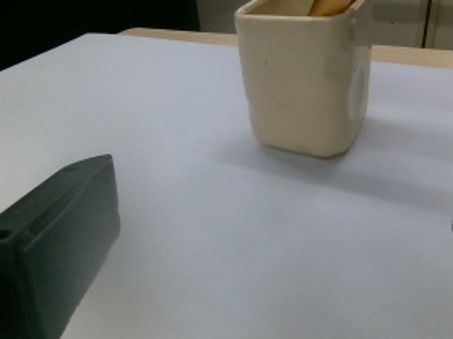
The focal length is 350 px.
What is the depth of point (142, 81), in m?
0.44
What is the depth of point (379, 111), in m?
0.32
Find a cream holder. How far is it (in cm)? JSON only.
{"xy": [307, 72], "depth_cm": 22.7}
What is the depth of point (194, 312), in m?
0.18
